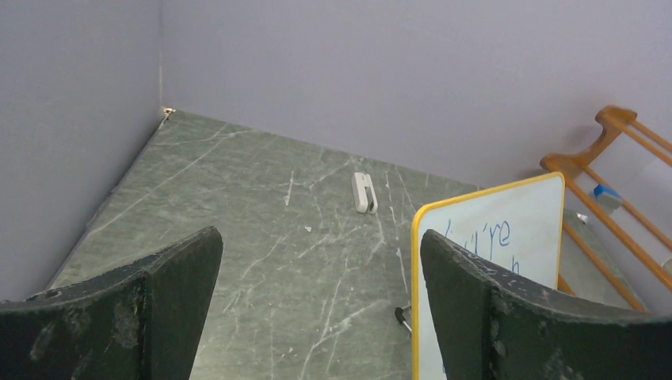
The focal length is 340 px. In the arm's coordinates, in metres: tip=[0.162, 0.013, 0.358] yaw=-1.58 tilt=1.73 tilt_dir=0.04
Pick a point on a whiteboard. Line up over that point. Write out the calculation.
Whiteboard: at (502, 221)
Going straight down, the gripper lands: below the picture
Offset right in the picture ≈ 0.286 m
Offset up in the picture ≈ 0.218 m
Picture right, in the arm's axes = (cos(yaw), sin(yaw)) = (cos(-1.58), sin(-1.58)) = (-0.009, -1.000)
Picture up, in the arm's axes = (-sin(yaw), cos(yaw)) = (1.000, -0.009)
Move = offset right × picture right + offset up × picture up = 0.286 × (-0.009, -1.000) + 0.218 × (1.000, -0.009) = (0.215, -0.288) m
New position = tip + move = (0.162, 0.013) + (0.215, -0.288) = (0.377, -0.275) m
Length of the move = √(0.215² + (-0.288)²) = 0.359 m
Lined up already (within 0.02 m)? 0.359 ≥ 0.02, so no
